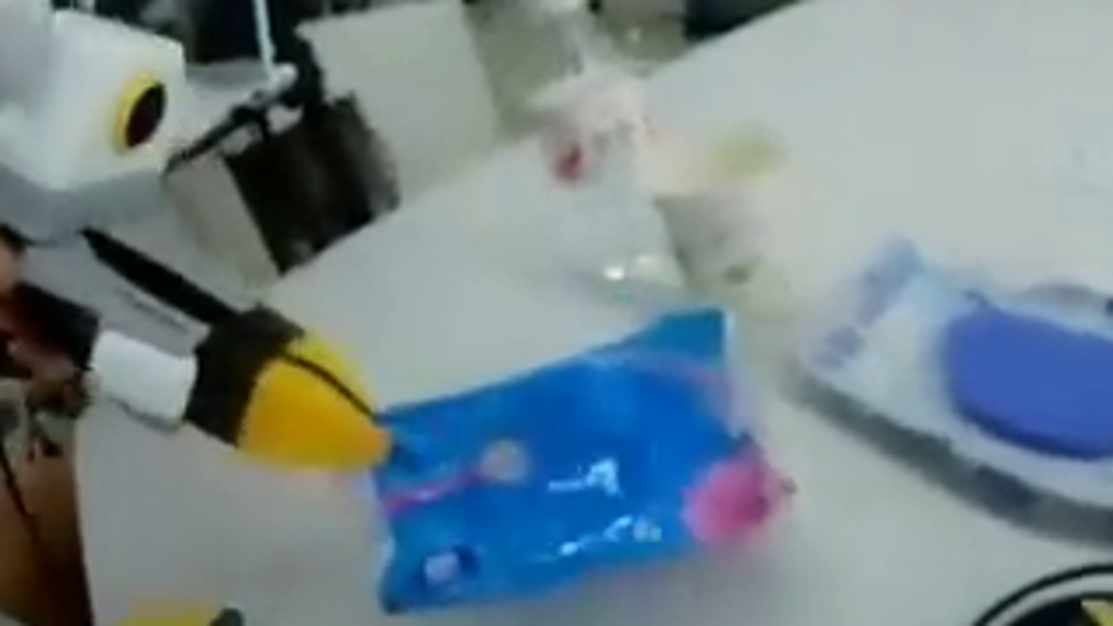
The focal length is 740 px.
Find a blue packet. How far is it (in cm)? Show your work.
Position in the image: (600, 487)
Edge pixels: (389, 534), (741, 415)
Size in pixels = √((741 - 389)² + (534 - 415)²) = 372 px
True size ≈ 12.2 cm
Distance from the camera = focal length × true size / size in pixels = 740 × 12.2 / 372 = 24.3 cm
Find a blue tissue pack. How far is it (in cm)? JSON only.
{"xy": [1104, 407], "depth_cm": 24.6}
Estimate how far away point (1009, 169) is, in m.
0.433
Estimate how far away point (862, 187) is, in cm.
45.5
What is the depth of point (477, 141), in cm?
208.8
